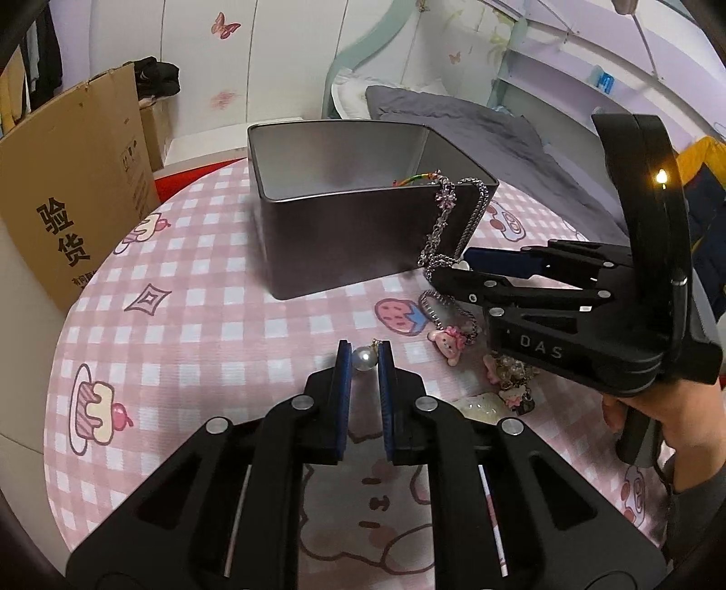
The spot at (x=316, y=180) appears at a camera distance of 21.0 centimeters.
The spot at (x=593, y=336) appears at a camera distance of 7.8 centimeters.
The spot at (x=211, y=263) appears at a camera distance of 16.0 centimeters.
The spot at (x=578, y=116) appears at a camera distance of 100.2 centimeters.
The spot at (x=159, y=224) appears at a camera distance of 17.2 centimeters.
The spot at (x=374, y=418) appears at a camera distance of 12.1 centimeters.
